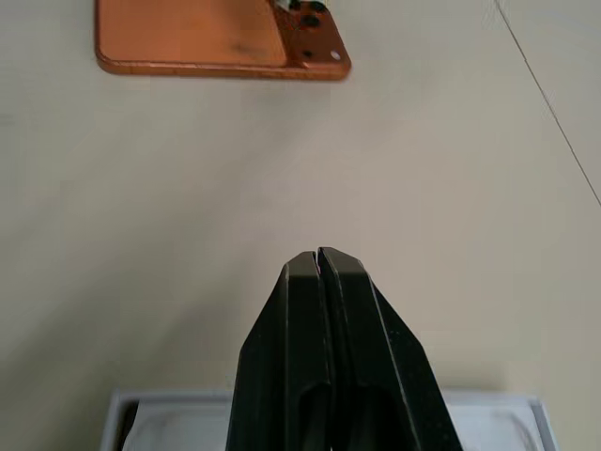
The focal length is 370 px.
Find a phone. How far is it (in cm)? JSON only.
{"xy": [209, 38], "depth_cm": 24.1}
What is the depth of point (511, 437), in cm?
17.0
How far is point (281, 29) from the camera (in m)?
0.26
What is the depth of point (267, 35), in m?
0.26
